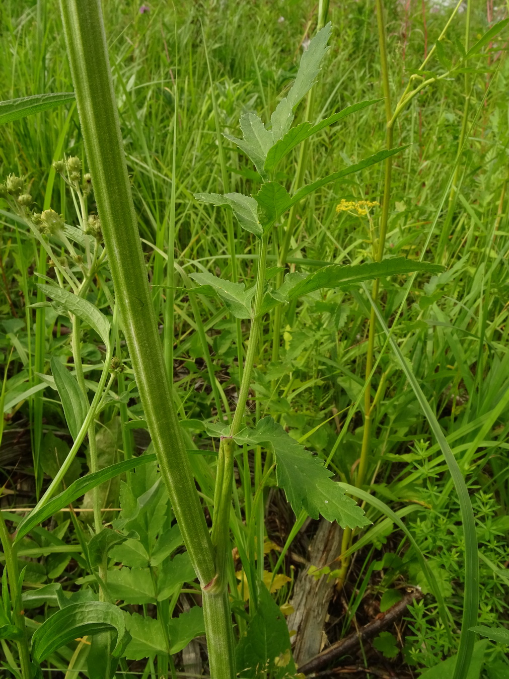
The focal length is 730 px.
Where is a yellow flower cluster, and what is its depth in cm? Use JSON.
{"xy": [356, 205], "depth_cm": 65.3}
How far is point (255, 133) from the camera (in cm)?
37.8
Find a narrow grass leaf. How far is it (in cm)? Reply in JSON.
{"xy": [78, 492], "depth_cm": 37.4}
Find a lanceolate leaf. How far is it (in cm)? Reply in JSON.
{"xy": [343, 278], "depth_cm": 37.0}
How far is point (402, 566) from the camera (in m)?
0.612
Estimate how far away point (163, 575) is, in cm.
48.2
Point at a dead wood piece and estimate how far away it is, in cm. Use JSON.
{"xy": [313, 593], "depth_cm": 61.5}
